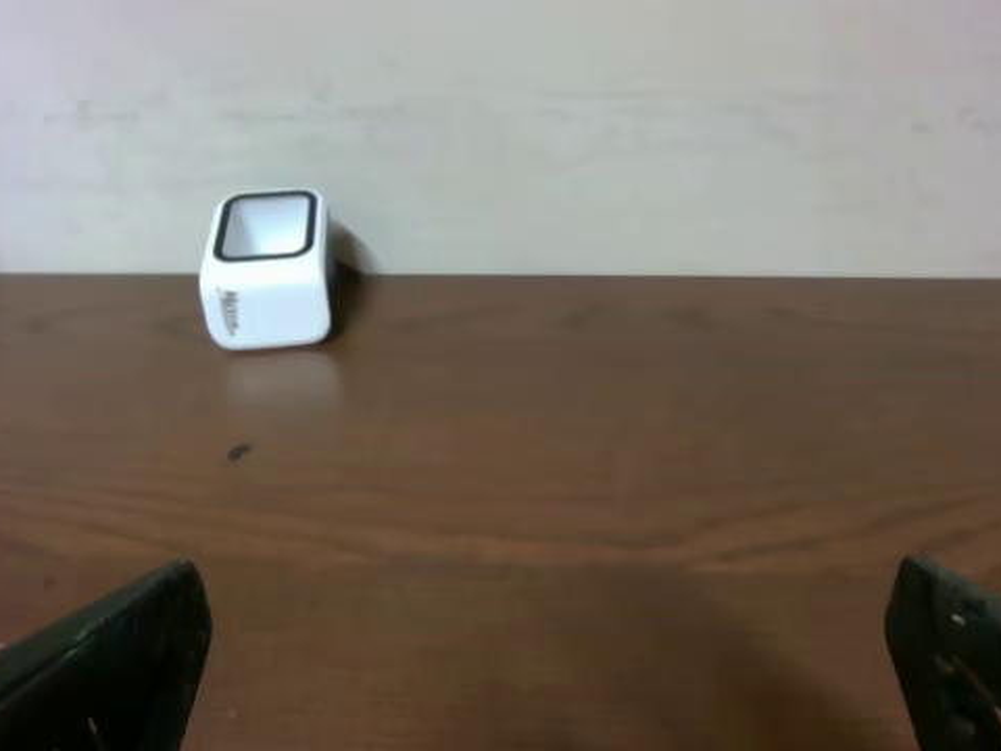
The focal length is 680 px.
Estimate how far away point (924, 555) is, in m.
0.320
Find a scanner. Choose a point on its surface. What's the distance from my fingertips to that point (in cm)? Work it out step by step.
Where the fingertips would meet: at (536, 621), depth ≈ 9.5 cm
Scanner: at (267, 265), depth ≈ 48.1 cm
Forward = object depth - fingertip depth = 48.1 - 9.5 = 38.6 cm
Right of the fingertips ≈ -19.2 cm
Down from the fingertips ≈ -11.1 cm
Total distance = √(forward² + right² + down²) = √(38.6² + (-19.2)² + (-11.1)²) = 44.5 cm
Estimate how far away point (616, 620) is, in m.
0.293
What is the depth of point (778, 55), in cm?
51.6
